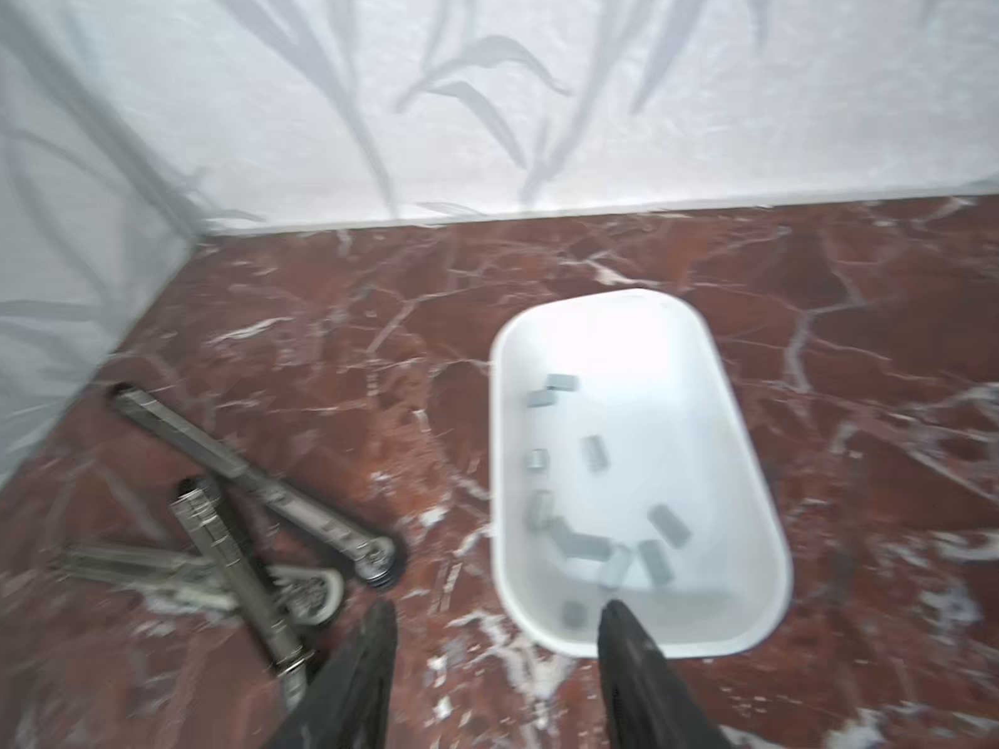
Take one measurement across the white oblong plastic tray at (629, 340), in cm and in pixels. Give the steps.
Real size ~ 16.3 cm
Opposite edges: (491, 476), (760, 471)
Apparent size = sqrt((760 - 491)**2 + (476 - 471)**2) = 269 px
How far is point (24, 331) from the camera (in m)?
0.558
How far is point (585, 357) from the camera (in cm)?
39.3
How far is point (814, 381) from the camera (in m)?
0.340
